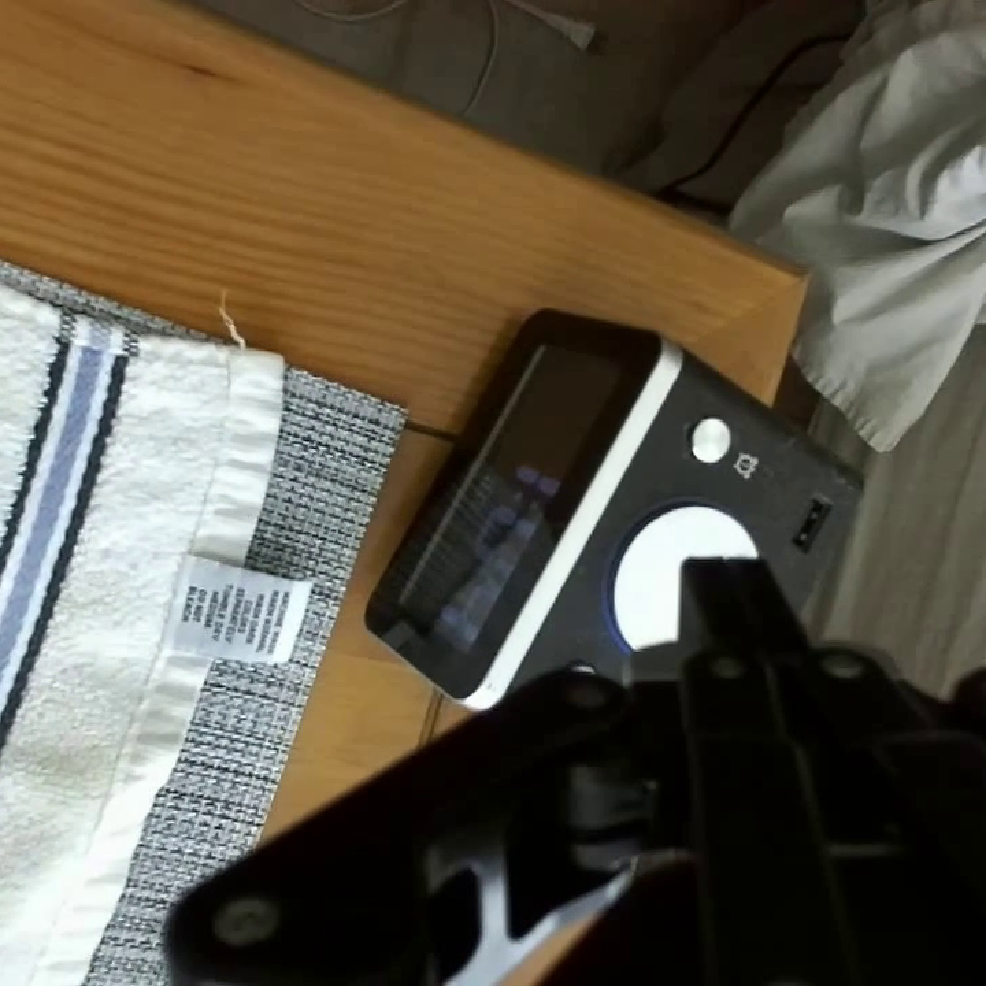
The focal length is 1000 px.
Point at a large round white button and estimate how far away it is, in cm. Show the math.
Pixel: (692, 532)
Edge pixels: (618, 625), (726, 514)
Apparent span = √((726 - 618)² + (625 - 514)²) = 155 px
Physical span ≈ 3.6 cm
Distance from the camera = focal length · physical span / apparent span = 1000 · 3.6 / 155 = 23.2 cm
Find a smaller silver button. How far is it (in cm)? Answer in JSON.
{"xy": [711, 436], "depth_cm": 22.9}
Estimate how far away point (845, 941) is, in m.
0.074
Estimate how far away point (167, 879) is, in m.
0.268
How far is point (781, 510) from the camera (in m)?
0.240
